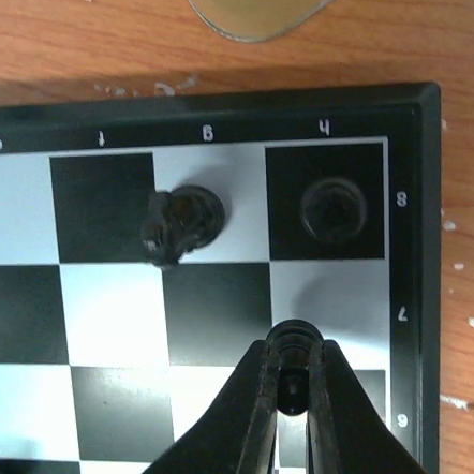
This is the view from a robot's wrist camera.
dist the black pawn located at <332, 203> to the board located at <90, 353> = 9cm
